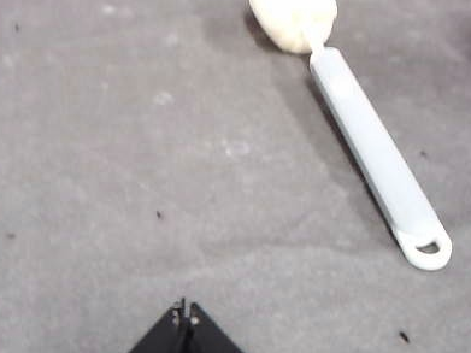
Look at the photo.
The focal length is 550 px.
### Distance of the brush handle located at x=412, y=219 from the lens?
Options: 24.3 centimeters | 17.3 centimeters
24.3 centimeters

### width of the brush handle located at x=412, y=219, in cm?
1.9 centimeters

